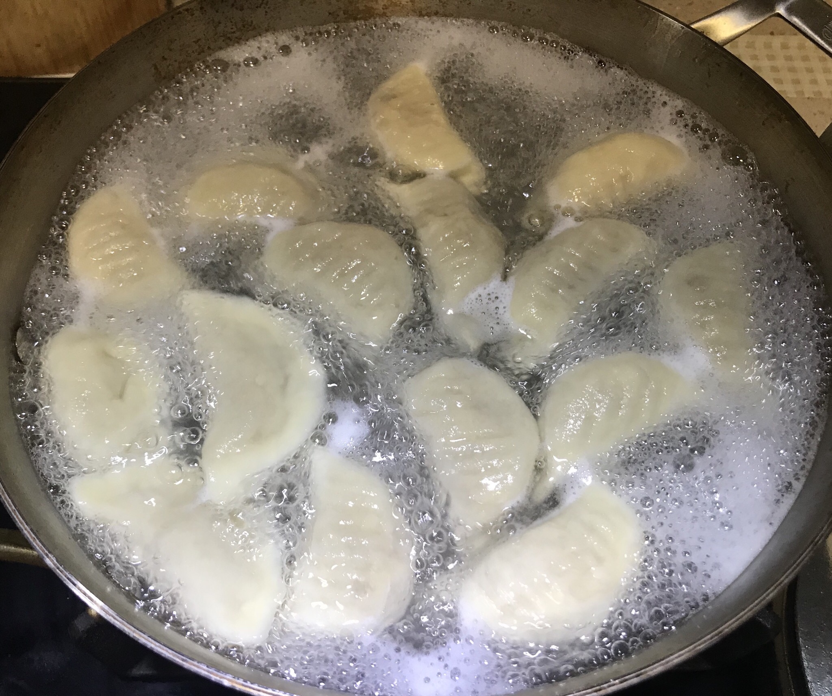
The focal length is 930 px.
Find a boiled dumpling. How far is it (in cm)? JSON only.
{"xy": [191, 546], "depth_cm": 31.7}
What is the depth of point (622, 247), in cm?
36.2
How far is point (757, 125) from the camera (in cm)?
37.2
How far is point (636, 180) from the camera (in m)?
0.377
